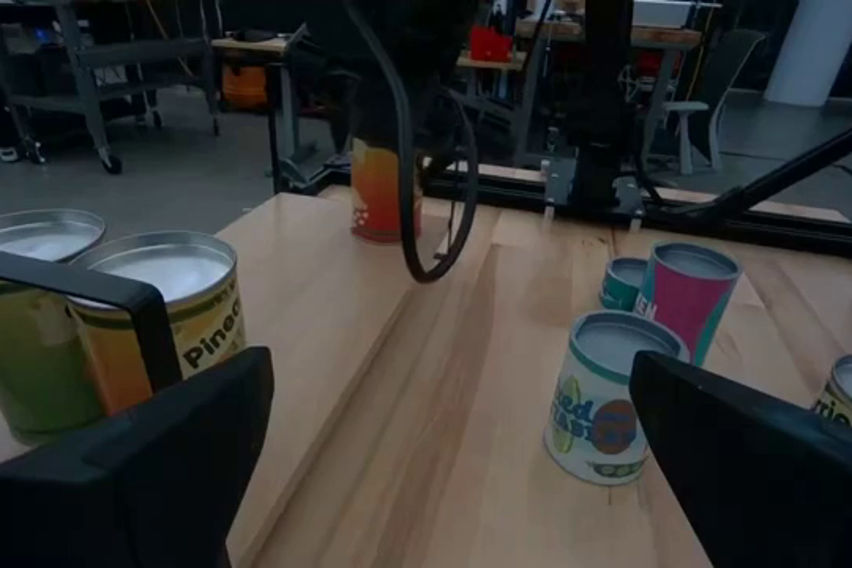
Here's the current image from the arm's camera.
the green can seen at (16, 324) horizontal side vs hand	left
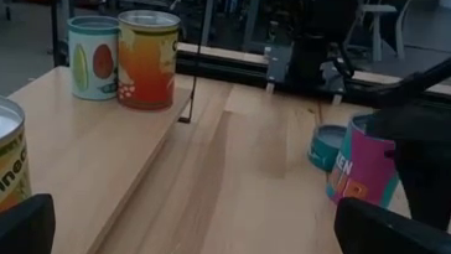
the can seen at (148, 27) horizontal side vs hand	left
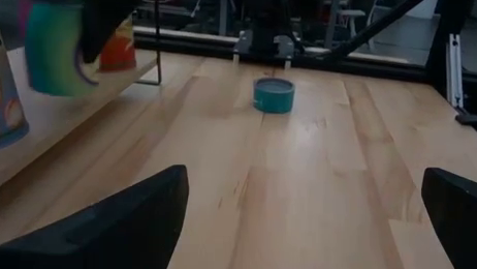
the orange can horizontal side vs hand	left
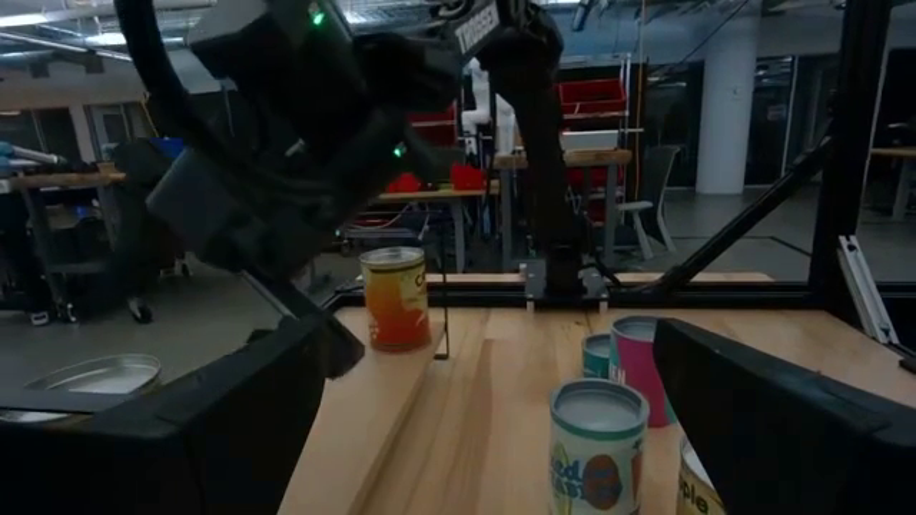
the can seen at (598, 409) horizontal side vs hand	right
